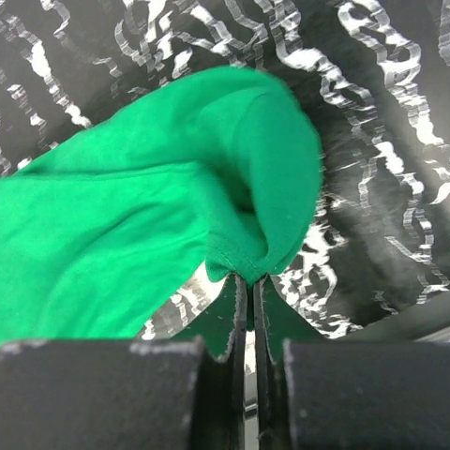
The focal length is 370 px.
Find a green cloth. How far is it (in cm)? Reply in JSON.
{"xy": [70, 247], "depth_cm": 34.0}
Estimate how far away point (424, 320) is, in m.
0.326
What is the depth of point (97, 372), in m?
0.033
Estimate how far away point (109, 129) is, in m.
0.308
